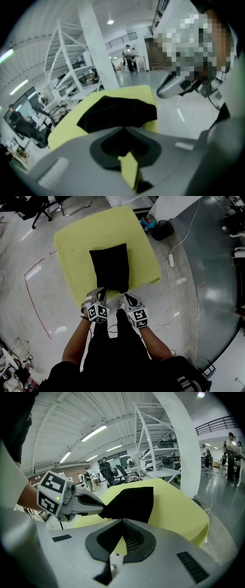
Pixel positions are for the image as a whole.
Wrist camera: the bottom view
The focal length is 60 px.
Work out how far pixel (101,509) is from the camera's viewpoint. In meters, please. 0.174 m.
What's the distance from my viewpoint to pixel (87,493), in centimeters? 18.4 cm.
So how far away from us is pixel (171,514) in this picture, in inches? 7.0 in.
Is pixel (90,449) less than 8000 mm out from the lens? Yes.
